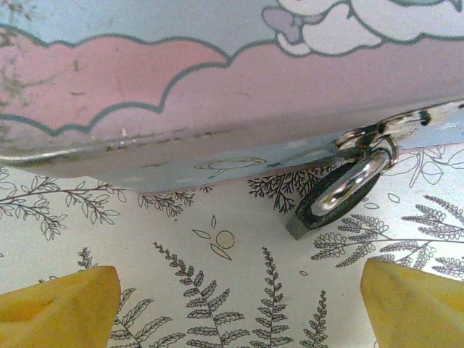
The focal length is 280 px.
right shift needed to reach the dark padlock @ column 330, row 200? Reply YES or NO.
YES.
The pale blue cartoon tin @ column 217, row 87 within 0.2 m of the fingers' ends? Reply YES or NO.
YES.
